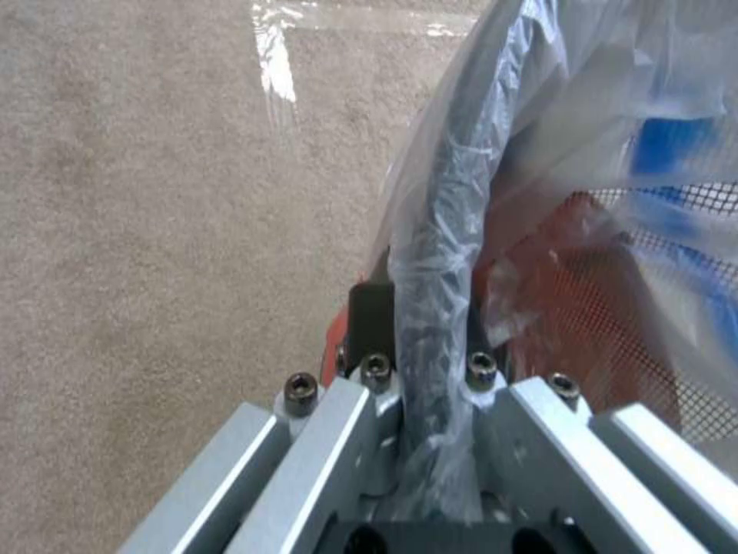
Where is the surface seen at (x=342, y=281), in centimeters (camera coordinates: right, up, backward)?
(-3.5, -0.5, -48.6)

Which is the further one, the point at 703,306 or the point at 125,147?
the point at 125,147

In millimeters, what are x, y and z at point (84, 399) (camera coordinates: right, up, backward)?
(-278, -90, -362)

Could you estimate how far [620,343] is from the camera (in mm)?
204

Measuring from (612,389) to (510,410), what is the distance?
15.9 cm

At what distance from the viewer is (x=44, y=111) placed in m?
0.428

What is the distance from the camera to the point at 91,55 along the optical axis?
46.9 cm

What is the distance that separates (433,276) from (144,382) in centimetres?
38.7

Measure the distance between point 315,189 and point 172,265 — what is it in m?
0.190

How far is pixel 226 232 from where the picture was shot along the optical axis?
45.5 centimetres

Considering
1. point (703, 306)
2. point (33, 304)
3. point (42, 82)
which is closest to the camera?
point (703, 306)

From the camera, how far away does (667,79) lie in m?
0.138

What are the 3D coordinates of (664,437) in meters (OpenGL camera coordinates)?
(0.058, -0.024, -0.073)

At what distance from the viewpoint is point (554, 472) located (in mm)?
72

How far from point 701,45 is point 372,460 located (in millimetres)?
154

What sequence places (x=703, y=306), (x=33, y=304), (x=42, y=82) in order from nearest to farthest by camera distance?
(x=703, y=306) < (x=33, y=304) < (x=42, y=82)

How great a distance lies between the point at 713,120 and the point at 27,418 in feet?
1.692

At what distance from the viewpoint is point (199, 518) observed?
6.1cm

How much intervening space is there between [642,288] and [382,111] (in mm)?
459

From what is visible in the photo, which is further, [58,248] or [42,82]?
[42,82]

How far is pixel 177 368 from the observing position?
0.397 m

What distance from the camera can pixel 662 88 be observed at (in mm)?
141

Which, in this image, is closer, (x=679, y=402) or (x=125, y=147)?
(x=679, y=402)
